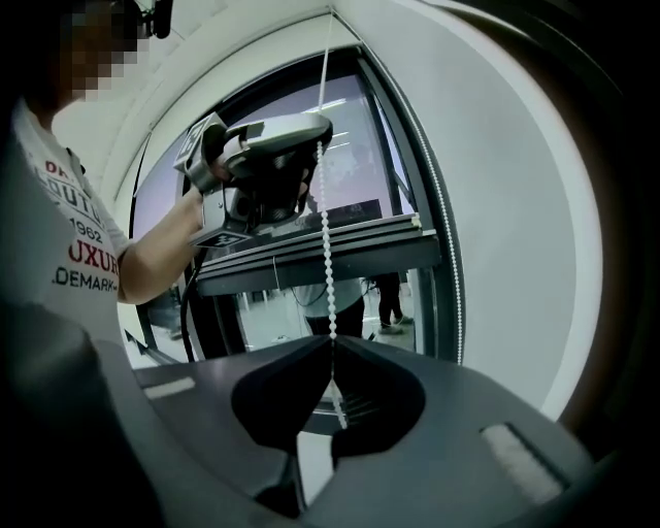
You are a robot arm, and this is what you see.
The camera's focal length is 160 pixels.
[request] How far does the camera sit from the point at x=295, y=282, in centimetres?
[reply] Roughly 41.8 centimetres.
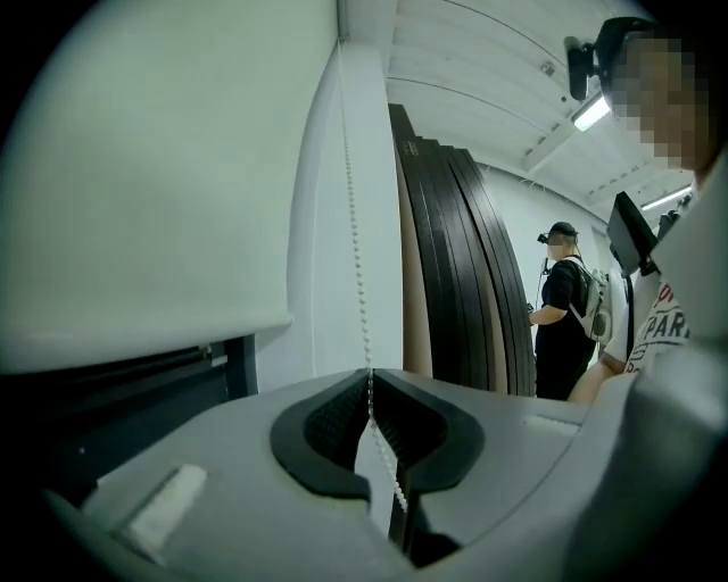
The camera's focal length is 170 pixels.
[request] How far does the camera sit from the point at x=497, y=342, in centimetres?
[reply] Roughly 43.8 centimetres.
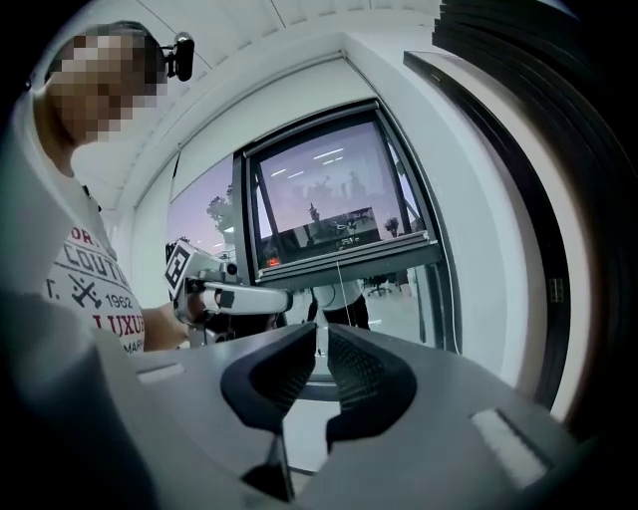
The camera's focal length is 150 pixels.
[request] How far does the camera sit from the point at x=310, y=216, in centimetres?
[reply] Roughly 71.0 centimetres.
